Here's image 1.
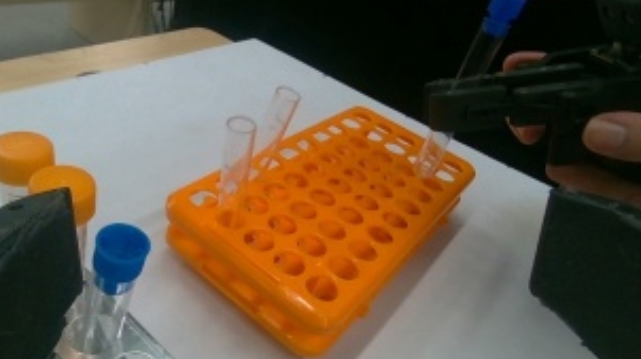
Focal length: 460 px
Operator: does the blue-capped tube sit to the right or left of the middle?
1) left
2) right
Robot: 2) right
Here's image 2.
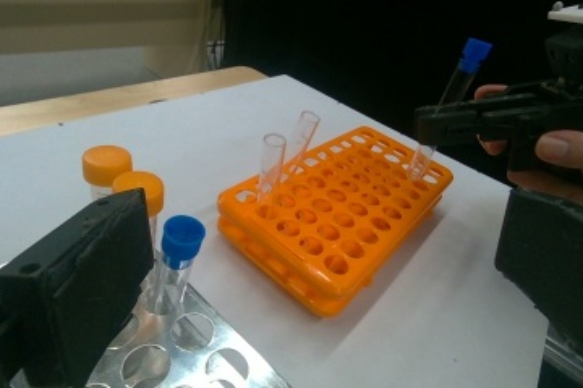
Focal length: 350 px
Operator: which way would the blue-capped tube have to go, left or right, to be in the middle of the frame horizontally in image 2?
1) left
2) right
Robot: 1) left
